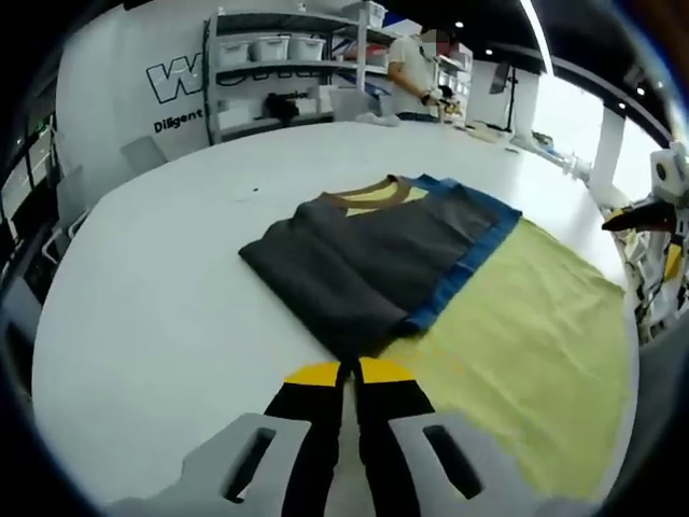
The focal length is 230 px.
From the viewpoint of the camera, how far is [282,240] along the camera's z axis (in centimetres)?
21.0

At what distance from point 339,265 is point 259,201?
6.73 inches

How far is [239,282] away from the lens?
17.4cm

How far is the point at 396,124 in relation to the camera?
896mm

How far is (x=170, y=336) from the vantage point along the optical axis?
0.417 feet

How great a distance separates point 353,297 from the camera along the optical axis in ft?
0.523

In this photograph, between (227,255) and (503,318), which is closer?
(503,318)

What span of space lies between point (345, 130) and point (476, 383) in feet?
2.741

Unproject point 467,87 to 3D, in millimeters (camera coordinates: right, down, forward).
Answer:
(2339, -3376, 3118)

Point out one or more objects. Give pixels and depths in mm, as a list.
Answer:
- garment (371, 264): 187 mm
- person (416, 72): 1075 mm

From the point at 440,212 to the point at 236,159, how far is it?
1.544ft

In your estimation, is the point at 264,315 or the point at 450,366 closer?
the point at 450,366

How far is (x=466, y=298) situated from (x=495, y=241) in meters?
0.112

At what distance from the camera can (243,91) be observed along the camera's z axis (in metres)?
1.720

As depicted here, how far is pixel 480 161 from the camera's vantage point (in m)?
0.544

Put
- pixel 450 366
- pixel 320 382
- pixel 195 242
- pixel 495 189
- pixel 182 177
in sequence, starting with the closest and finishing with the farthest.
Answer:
pixel 320 382 < pixel 450 366 < pixel 195 242 < pixel 495 189 < pixel 182 177

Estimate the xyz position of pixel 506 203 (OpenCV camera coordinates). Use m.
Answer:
(0.275, -0.097, 0.323)

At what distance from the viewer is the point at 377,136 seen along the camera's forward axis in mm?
668
